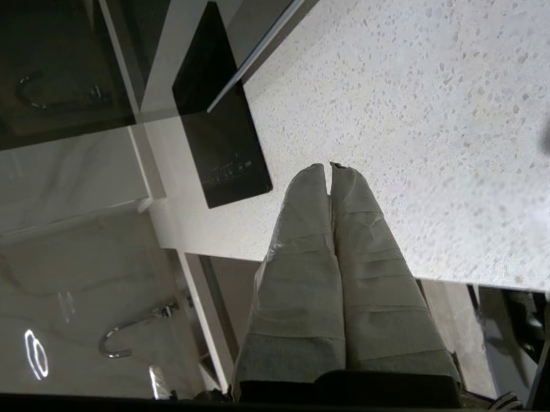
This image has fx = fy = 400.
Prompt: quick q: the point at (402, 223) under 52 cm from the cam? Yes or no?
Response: yes

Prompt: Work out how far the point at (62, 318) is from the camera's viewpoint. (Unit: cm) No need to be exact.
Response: 162 cm

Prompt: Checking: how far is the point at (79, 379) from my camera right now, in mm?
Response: 1597 mm

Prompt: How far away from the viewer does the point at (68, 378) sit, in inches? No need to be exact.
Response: 63 in

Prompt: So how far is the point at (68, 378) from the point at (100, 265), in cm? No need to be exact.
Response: 44 cm

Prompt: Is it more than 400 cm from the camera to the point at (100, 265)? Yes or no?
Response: no

